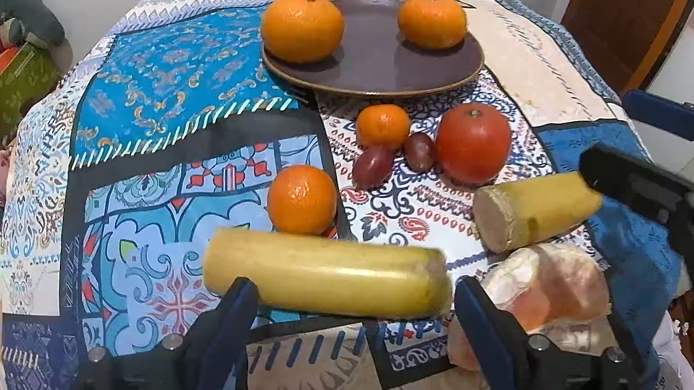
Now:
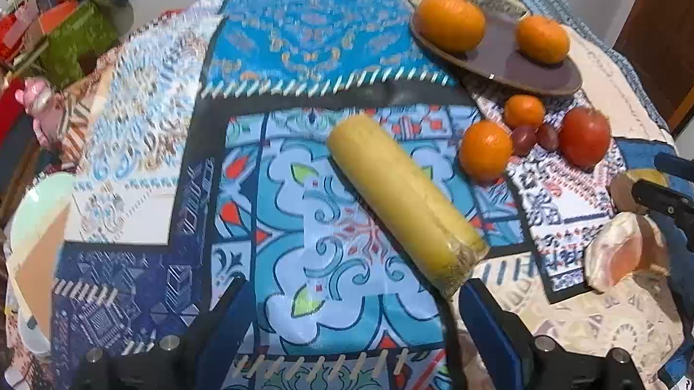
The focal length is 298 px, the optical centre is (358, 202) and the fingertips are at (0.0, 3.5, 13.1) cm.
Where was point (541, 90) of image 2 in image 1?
[414, 91]
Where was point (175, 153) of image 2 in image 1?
[57, 230]
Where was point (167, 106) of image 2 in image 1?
[48, 184]
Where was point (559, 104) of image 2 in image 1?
[450, 99]
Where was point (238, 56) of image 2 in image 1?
[97, 121]
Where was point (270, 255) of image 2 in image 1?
[113, 331]
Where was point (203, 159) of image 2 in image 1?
[73, 236]
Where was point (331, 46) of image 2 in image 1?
[180, 88]
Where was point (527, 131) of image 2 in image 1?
[377, 154]
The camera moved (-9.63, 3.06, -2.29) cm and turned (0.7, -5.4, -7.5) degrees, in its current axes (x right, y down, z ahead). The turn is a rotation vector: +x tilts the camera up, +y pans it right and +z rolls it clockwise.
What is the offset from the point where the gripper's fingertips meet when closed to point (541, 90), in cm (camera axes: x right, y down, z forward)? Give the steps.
Match in image 1: (414, 91)
Lens distortion: too large to triangulate
Depth ≈ 20.0 cm
Right of the camera ≈ 15.2 cm
Down from the camera ≈ -9.3 cm
Offset = (right, down, depth) - fingertips = (15.2, -9.3, 20.0) - (0.0, 3.5, 13.1) = (15.2, -12.8, 6.9) cm
Would closing now pinch that exact spot? no
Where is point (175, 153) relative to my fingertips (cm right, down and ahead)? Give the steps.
Match in image 1: (57, 230)
Lens distortion: too large to triangulate
Depth ≈ 19.2 cm
Right of the camera ≈ -13.9 cm
Down from the camera ≈ -3.7 cm
Offset = (right, down, depth) - fingertips = (-13.9, -3.7, 19.2) - (0.0, 3.5, 13.1) = (-13.9, -7.2, 6.1) cm
Would closing now pinch that exact spot? no
